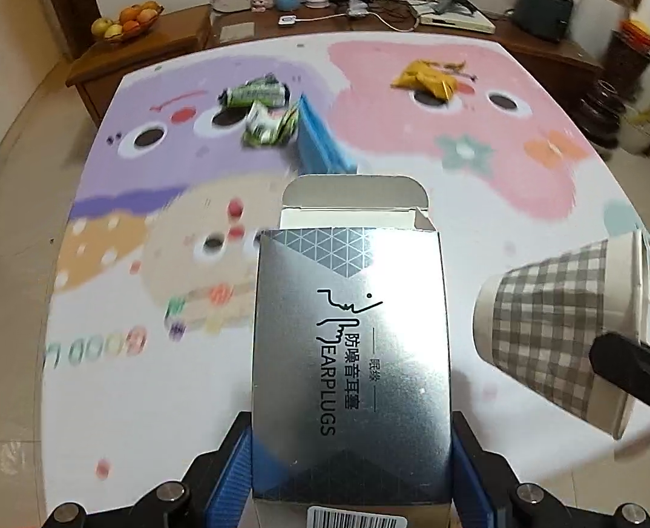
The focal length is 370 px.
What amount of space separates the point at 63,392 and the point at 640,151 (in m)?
2.392

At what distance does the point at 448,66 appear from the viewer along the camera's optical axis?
0.451 meters

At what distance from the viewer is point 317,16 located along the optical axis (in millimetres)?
1256

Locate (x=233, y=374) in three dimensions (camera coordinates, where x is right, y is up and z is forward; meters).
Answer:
(-0.064, -0.075, 0.245)

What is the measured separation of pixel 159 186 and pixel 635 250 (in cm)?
37.8

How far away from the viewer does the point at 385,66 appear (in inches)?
18.21

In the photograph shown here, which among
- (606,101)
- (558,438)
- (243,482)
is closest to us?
(243,482)

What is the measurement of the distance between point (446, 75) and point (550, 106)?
168 millimetres

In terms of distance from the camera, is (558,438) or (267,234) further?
(558,438)

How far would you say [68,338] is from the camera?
26.2 cm

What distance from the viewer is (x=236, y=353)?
25.3 centimetres

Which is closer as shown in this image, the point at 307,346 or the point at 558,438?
the point at 307,346

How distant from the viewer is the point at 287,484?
89 mm

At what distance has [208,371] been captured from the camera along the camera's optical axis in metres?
0.246

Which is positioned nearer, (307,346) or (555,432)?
(307,346)

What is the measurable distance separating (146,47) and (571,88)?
1.788 meters

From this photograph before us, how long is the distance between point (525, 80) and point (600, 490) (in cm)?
101.9

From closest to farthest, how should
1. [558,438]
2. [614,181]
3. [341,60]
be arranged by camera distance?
1. [558,438]
2. [614,181]
3. [341,60]

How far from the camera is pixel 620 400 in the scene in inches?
4.38

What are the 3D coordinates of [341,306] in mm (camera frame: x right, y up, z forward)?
(5, -12, 104)

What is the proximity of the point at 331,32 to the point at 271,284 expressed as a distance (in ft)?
4.446

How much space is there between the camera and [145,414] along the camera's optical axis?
9.04 inches

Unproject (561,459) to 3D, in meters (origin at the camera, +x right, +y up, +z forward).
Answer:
(0.173, -0.135, 0.203)
